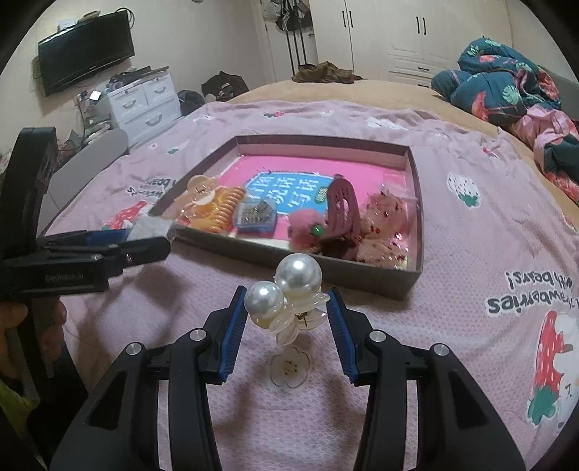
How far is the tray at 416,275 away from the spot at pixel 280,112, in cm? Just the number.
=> 58.2
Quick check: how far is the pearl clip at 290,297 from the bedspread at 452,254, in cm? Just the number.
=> 18.1
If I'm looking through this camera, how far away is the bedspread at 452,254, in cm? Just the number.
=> 17.9
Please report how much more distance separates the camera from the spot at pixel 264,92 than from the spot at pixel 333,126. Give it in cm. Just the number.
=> 56.5
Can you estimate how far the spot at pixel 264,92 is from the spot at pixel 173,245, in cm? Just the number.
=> 106.9
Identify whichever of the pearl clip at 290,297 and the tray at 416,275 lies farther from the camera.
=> tray
